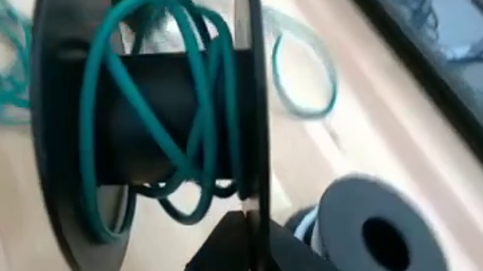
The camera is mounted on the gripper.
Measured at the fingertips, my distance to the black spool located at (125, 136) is 40 mm.
